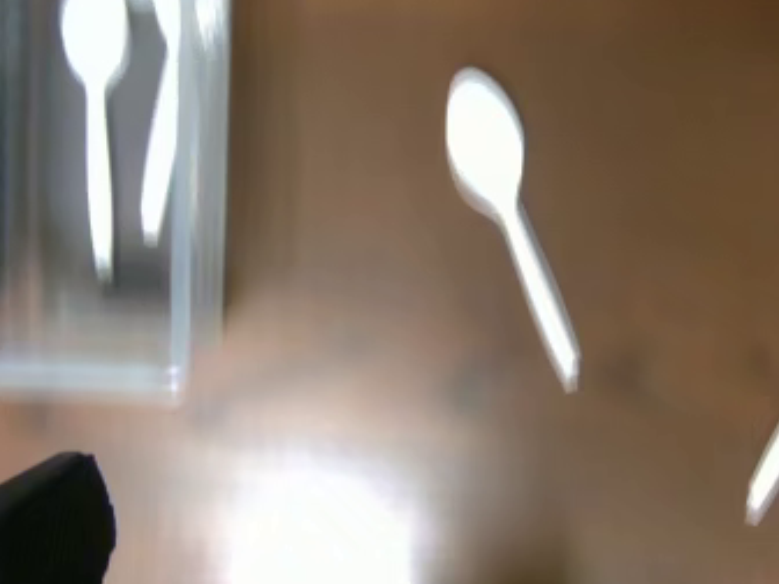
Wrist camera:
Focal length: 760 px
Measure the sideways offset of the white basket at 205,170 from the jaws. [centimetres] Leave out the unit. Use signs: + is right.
-13.3
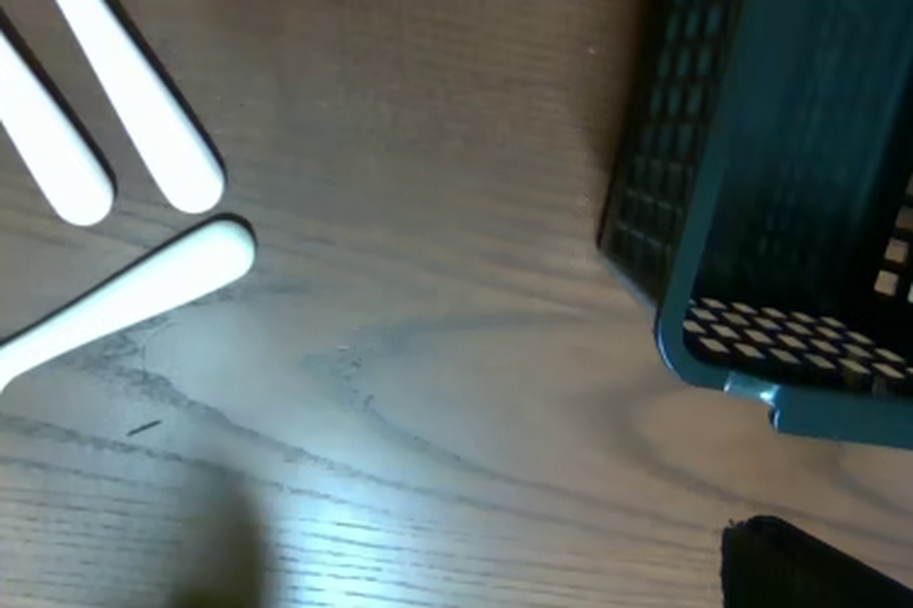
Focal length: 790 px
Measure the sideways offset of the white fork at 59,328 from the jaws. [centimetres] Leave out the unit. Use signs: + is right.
-10.5
